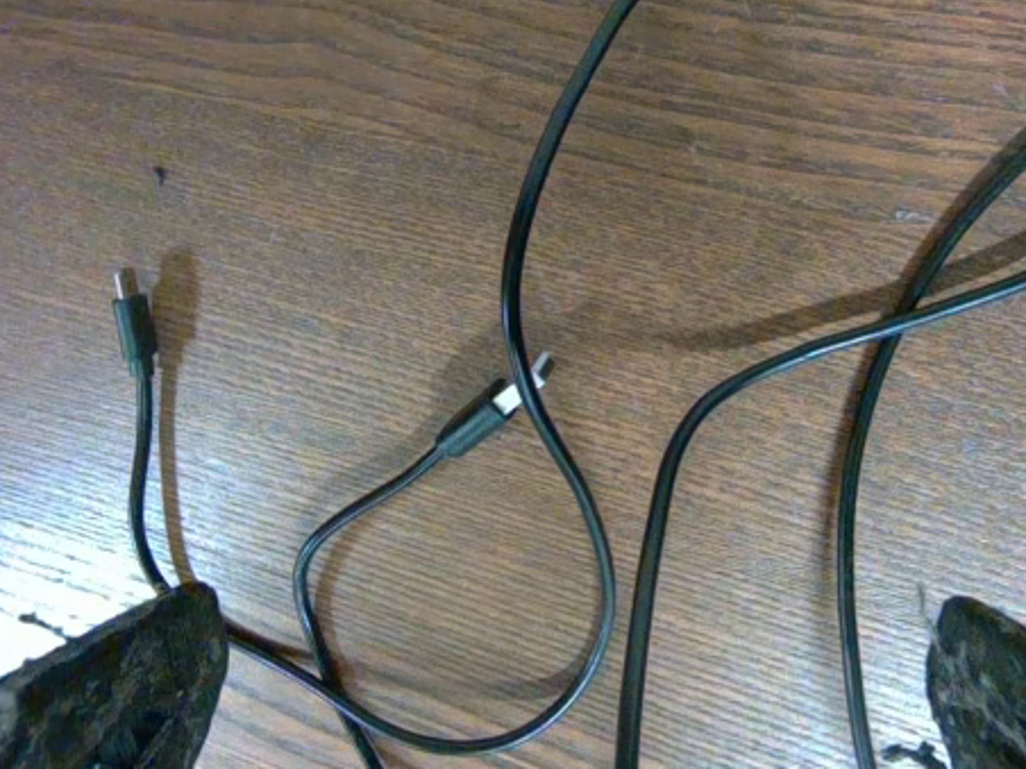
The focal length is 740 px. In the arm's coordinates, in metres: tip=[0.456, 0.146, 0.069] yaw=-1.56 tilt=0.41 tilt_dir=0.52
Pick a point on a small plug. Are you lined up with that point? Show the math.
Small plug: pixel (132, 307)
Where the gripper would land: (652, 488)
Gap right in the image ≈ -0.133 m
Gap up in the image ≈ 0.040 m
Image right, in the arm's axes = (cos(yaw), sin(yaw)) = (cos(-1.56), sin(-1.56)) = (0.011, -1.000)
Image up, in the arm's axes = (-sin(yaw), cos(yaw)) = (1.000, 0.011)
Move = gap right × image right + gap up × image up = -0.133 × (0.011, -1.000) + 0.040 × (1.000, 0.011) = (0.039, 0.133) m
New position = tip + move = (0.456, 0.146) + (0.039, 0.133) = (0.495, 0.279) m
Length of the move = √(0.039² + 0.133²) = 0.139 m
Lined up (within 0.02 m)? 0.139 ≥ 0.02, so no
